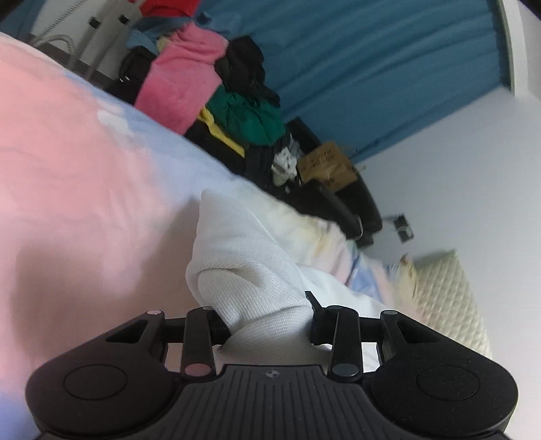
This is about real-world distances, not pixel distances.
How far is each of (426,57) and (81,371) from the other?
203.2 centimetres

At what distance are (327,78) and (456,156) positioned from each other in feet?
3.573

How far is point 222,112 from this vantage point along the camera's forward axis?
38.08 inches

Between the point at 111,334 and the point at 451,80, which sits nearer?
the point at 111,334

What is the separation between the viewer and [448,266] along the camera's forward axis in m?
1.285

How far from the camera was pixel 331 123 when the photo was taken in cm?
164.2

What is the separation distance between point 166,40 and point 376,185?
1679 mm

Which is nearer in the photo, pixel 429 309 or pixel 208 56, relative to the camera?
pixel 208 56

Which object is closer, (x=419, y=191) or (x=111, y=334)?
(x=111, y=334)

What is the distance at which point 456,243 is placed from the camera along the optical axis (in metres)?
1.301

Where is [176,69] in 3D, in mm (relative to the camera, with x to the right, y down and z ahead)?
(-414, -709, 845)

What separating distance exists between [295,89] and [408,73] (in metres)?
0.835

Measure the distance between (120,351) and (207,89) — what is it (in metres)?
1.111

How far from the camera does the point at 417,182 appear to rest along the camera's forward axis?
1.594 m

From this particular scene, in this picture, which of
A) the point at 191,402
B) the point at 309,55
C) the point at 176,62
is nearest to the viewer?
the point at 191,402

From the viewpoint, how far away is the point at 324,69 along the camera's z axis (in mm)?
1281

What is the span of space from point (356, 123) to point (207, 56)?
118.2cm

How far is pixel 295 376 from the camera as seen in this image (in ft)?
0.198

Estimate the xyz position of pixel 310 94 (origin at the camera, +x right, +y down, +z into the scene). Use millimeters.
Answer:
(238, -916, 1435)

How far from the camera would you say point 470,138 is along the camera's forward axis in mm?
1372

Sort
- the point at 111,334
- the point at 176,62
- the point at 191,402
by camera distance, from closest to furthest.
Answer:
the point at 191,402
the point at 111,334
the point at 176,62

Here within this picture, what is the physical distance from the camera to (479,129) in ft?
4.362

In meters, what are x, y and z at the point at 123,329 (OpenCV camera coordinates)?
(-0.056, 0.034, 0.077)
